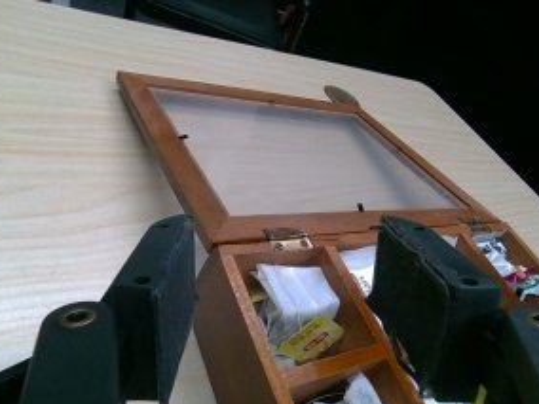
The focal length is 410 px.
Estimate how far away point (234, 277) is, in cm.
17.9
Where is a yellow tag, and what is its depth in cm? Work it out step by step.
Pixel: (321, 332)
Opposite edges: (290, 357), (333, 322)
Size in the image = √((333 − 290)² + (357 − 322)²) = 55 px
True size ≈ 2.6 cm
Distance = focal length × true size ÷ size in the image = 410 × 2.6 ÷ 55 = 19.4 cm
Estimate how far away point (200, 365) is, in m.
0.20
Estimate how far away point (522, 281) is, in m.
0.28
